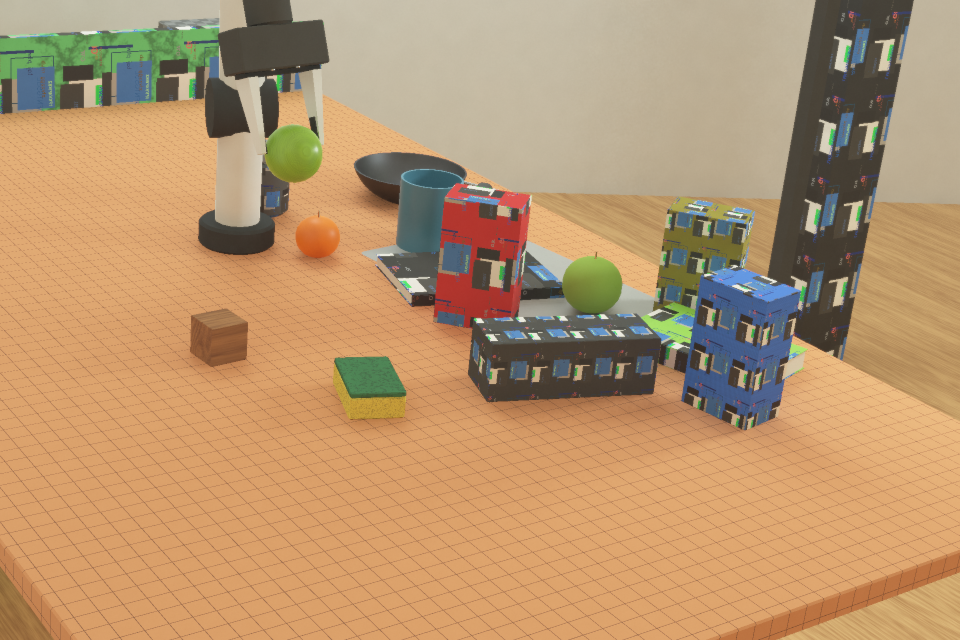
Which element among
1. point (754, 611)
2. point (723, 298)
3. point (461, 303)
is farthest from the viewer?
point (461, 303)

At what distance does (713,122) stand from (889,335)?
1.17m

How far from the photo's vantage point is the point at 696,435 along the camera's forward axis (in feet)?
5.96

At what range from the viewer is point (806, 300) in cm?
385.1

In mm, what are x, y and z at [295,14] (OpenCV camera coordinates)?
(-547, -907, 4720)

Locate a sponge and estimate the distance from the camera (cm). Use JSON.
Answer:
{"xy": [369, 387], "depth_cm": 177.6}

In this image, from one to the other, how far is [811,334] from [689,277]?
73.81 inches

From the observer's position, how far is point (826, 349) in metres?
3.96

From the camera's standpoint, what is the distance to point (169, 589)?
1423 mm

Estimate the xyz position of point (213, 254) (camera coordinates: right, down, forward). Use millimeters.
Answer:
(-370, -91, 2206)

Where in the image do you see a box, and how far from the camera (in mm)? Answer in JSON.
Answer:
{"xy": [699, 247], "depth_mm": 2095}

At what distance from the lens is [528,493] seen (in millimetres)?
1652

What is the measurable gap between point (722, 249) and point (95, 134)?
115.1 centimetres

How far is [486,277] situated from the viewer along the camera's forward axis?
201.6cm

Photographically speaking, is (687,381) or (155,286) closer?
(687,381)

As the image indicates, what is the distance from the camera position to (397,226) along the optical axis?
2.31 metres

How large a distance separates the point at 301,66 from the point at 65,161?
2.596 feet

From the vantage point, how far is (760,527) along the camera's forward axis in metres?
1.63

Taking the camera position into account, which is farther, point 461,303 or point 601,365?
point 461,303
